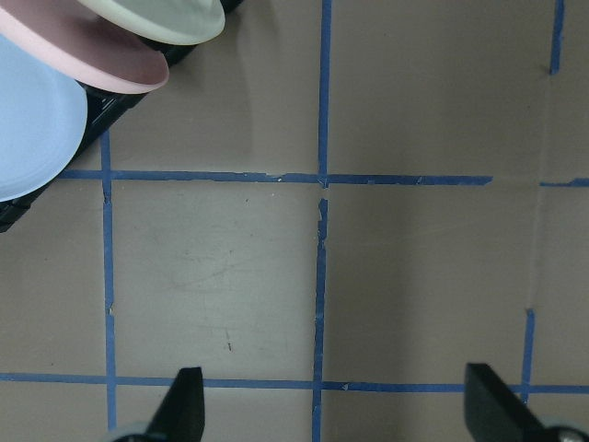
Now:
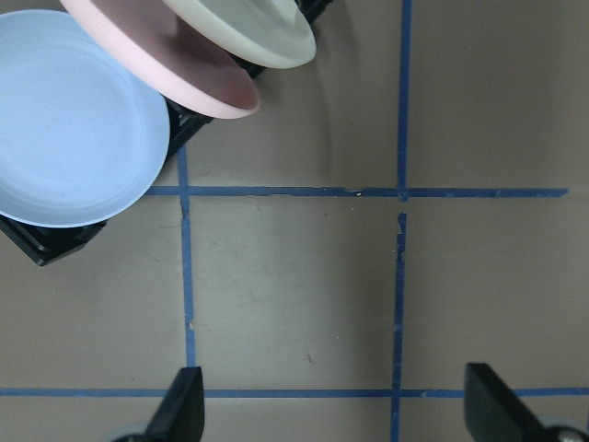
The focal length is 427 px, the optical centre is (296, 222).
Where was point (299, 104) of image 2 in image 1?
[220, 90]
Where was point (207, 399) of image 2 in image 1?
[125, 386]
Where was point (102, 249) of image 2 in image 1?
[25, 230]
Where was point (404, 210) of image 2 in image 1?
[325, 196]
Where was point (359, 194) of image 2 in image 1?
[280, 180]
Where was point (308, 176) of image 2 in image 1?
[229, 161]
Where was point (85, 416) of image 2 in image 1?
[4, 401]
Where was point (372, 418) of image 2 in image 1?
[294, 411]
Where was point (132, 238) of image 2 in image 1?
[55, 220]
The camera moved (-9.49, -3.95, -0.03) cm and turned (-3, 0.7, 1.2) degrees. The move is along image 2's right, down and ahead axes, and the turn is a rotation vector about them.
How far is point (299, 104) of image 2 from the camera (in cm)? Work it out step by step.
Same point in image 1: (220, 90)
Lens distortion: small
Corrected for the turn = (220, 90) rotated by (3, -0.7, -1.2) degrees = (210, 66)
Disparity in x = 210 - 299 = -89 px
Pixels from centre = 210 - 296 = -86 px
Depth = (focal length · move right - pixels from centre · move ahead) / disparity = (427 · (-9.49) - (-86) · (-0.03)) / (-89) = (-4052.23 - 2.58) / (-89) = -4054.81 / (-89) = 45.6 cm
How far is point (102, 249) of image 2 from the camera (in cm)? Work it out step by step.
Same point in image 1: (25, 230)
Lens distortion: small
Corrected for the turn = (25, 230) rotated by (3, -0.7, -1.2) degrees = (18, 213)
Disparity in x = 18 - 102 = -84 px
Pixels from centre = 18 - 296 = -278 px
Depth = (focal length · move right - pixels from centre · move ahead) / disparity = (427 · (-9.49) - (-278) · (-0.03)) / (-84) = (-4052.23 - 8.34) / (-84) = -4060.57 / (-84) = 48.3 cm
